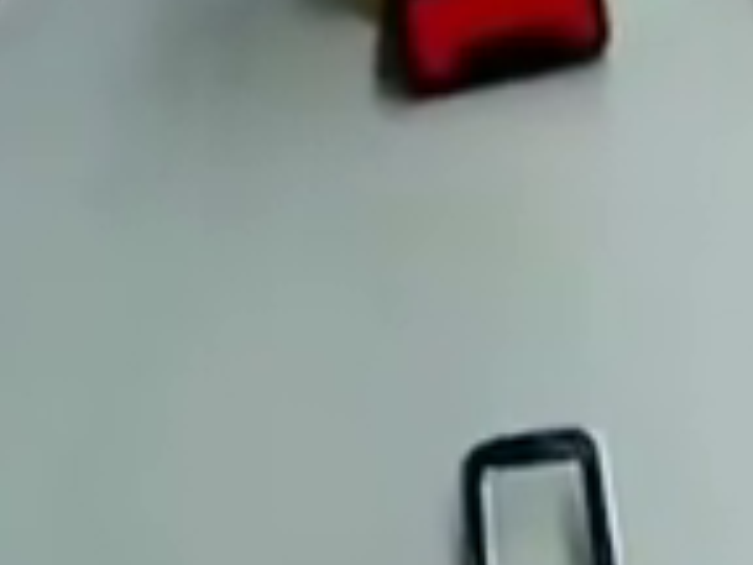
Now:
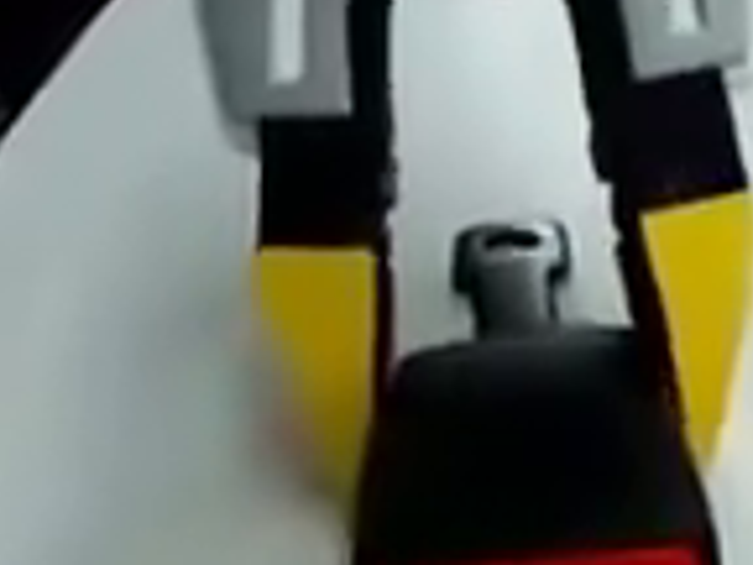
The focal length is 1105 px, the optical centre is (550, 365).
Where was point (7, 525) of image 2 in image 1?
[129, 71]
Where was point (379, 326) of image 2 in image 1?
out of view
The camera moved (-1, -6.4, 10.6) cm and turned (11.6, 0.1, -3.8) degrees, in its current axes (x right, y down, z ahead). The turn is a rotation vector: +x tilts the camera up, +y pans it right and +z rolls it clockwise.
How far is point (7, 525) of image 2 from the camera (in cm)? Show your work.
In image 1: (129, 71)
Lens distortion: too large to triangulate
Estimated depth ≈ 20.0 cm
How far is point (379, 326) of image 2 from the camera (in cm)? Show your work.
In image 1: out of view, so can't triangulate
Estimated depth ≈ 18.8 cm
